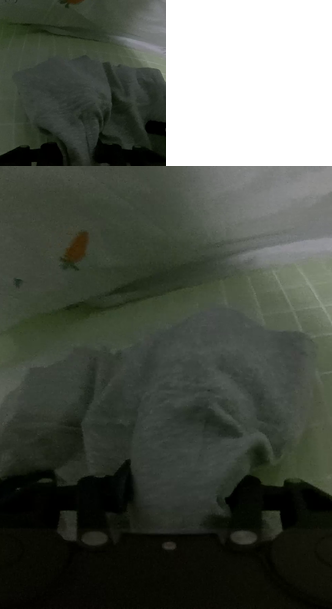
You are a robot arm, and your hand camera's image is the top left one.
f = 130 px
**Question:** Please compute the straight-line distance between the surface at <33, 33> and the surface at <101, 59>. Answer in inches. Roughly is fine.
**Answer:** I'd say 8in.

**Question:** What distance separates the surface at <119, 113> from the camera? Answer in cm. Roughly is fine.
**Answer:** The surface at <119, 113> sits about 18cm away.

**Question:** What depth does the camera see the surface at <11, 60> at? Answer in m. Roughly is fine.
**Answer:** The camera is 0.26m from the surface at <11, 60>.

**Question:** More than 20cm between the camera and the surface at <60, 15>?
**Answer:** Yes

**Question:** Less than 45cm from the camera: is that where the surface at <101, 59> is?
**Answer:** Yes

